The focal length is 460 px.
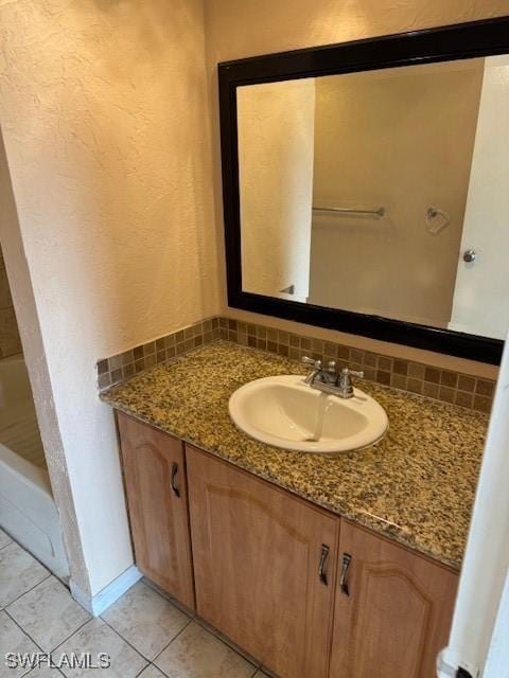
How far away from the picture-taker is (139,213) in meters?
1.41

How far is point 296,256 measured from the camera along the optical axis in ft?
4.99

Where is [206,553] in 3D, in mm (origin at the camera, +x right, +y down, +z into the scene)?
(-143, 634, 1351)

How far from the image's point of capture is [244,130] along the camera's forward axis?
149 cm

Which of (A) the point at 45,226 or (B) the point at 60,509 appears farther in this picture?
(B) the point at 60,509

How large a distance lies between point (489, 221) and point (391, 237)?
0.83 feet

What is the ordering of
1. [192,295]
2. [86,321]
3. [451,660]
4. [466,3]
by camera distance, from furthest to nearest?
[192,295], [86,321], [466,3], [451,660]

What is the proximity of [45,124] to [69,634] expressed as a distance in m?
1.58

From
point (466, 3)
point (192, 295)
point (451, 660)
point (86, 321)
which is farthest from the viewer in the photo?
point (192, 295)

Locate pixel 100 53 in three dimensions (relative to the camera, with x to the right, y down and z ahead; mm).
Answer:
(-405, -751, 1201)

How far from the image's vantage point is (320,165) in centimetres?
138

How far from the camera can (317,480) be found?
3.33 ft

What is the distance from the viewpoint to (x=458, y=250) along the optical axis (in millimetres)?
1197

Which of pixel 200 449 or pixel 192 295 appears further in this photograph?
pixel 192 295

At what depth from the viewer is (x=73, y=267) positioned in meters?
1.27

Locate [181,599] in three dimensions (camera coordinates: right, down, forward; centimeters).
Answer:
(-24, 87, 152)

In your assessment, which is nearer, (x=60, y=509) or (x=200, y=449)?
(x=200, y=449)

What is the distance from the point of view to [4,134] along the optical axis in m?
1.06

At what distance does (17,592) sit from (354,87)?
204 cm

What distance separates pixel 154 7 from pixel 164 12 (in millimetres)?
40

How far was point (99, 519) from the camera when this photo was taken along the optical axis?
152 cm

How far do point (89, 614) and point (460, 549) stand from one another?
136cm

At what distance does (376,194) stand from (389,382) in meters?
0.56
